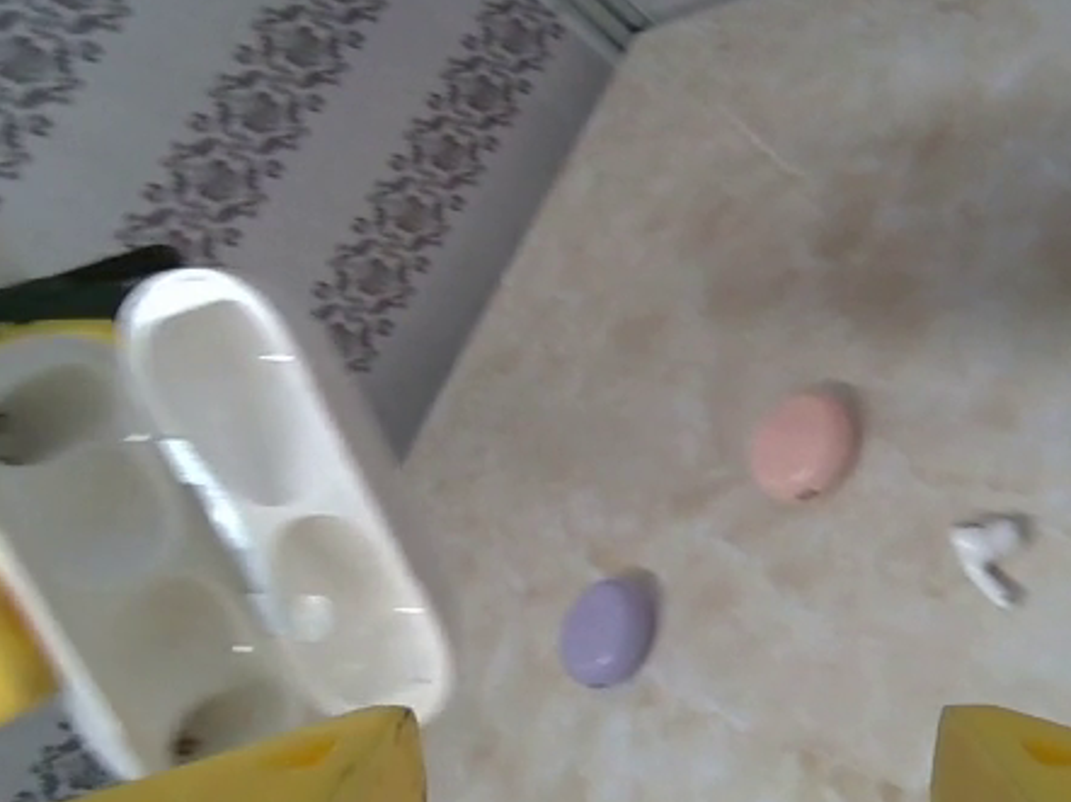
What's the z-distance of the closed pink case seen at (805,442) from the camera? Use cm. 39 centimetres
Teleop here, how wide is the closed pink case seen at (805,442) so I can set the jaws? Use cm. 5 centimetres
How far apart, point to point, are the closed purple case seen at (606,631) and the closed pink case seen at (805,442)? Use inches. 5 inches
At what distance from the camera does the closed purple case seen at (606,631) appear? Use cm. 43 centimetres
